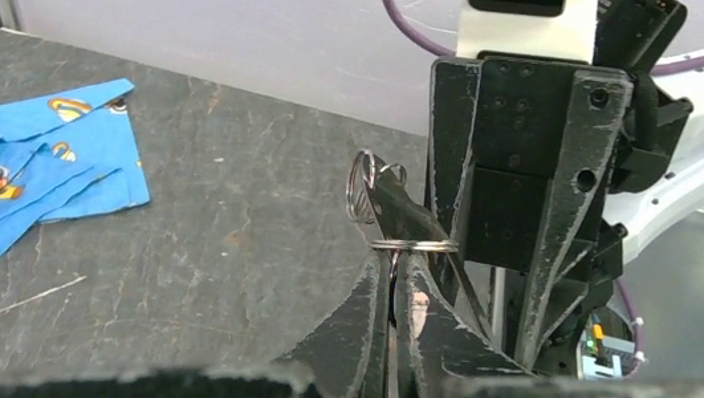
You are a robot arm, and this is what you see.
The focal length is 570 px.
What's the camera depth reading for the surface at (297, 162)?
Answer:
About 690 mm.
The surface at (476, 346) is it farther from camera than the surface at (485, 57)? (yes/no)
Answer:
No.
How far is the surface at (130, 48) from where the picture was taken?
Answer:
About 830 mm.
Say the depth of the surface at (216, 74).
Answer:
About 825 mm.
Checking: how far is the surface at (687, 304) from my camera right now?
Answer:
About 597 mm.
